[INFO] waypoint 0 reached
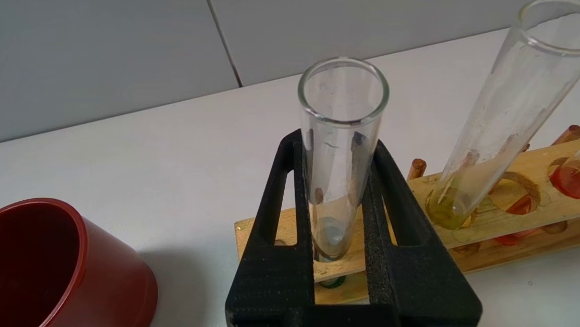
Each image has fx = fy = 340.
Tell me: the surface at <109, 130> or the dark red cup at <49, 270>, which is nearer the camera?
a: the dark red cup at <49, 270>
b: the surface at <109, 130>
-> a
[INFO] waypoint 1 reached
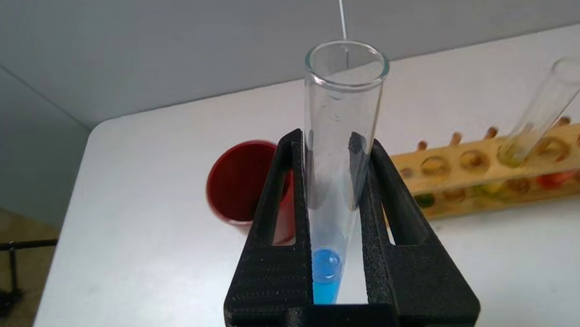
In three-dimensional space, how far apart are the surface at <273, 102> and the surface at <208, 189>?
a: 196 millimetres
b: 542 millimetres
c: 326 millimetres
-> a
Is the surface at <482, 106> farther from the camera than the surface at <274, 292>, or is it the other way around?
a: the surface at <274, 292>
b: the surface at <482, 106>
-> b
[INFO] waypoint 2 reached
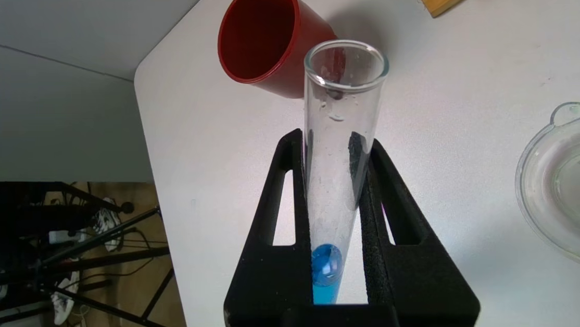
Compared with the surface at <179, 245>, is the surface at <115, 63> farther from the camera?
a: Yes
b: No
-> a
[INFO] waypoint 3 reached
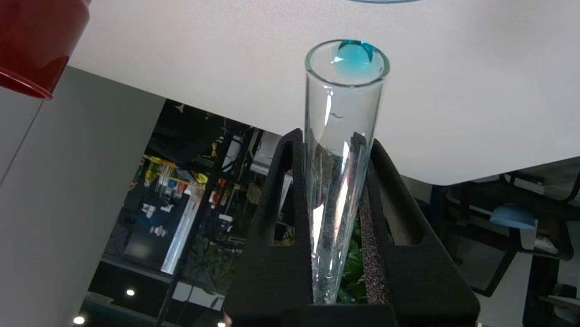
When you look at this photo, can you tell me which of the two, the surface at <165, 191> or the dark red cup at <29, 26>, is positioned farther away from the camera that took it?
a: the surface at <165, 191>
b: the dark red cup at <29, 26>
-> a
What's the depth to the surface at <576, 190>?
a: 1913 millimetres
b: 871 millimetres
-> a
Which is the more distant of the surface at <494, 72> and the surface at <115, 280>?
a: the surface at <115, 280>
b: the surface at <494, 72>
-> a
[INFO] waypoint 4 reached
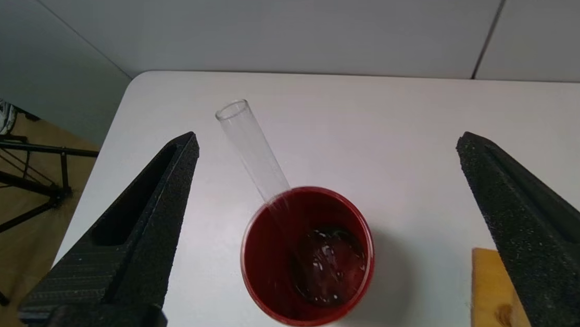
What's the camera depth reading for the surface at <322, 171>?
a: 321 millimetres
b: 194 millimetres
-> a
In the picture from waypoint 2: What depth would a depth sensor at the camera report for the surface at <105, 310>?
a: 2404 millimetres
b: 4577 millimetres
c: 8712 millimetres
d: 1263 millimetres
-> d
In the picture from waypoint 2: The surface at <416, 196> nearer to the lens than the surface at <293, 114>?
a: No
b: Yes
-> b
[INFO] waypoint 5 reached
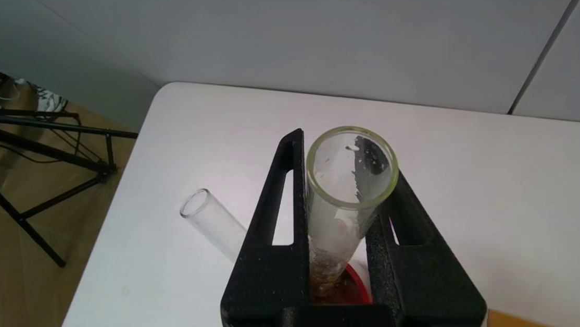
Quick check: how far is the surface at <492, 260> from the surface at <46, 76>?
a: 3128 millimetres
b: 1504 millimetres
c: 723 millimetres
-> c
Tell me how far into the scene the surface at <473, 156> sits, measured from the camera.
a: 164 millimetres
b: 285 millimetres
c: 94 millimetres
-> b
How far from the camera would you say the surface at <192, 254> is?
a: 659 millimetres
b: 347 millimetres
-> b
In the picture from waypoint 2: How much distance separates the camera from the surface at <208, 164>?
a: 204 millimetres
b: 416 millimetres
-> b
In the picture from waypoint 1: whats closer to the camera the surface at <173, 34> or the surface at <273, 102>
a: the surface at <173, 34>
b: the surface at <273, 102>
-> a
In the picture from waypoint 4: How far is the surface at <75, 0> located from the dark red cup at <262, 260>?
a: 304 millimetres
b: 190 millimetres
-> a
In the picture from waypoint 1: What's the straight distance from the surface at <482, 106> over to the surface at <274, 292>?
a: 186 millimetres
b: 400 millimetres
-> b
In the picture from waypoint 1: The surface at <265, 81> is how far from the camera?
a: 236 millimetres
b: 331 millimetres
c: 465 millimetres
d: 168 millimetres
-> c
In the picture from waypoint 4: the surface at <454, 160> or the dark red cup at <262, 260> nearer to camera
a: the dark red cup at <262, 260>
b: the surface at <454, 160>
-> a
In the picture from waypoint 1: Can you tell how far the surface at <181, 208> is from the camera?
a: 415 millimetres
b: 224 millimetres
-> a
